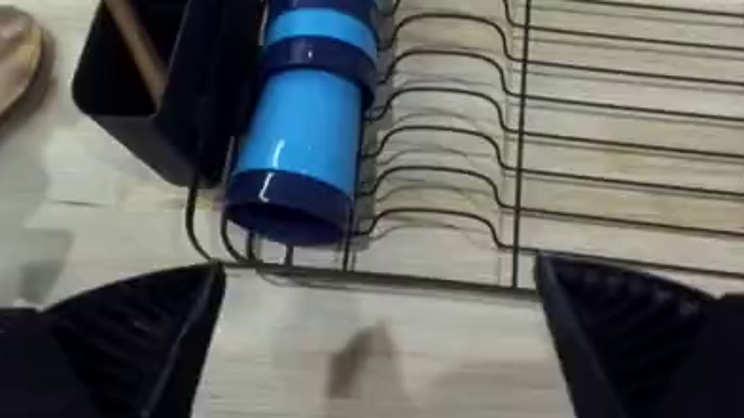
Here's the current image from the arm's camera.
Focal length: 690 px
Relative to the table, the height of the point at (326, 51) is 91 millimetres.
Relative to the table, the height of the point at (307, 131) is 91 millimetres.
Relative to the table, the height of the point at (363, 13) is 79 millimetres.
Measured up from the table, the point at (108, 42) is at 119 millimetres.
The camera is 456 millimetres above the table.
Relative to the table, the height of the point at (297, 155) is 95 millimetres.
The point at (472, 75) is 0 millimetres above the table.
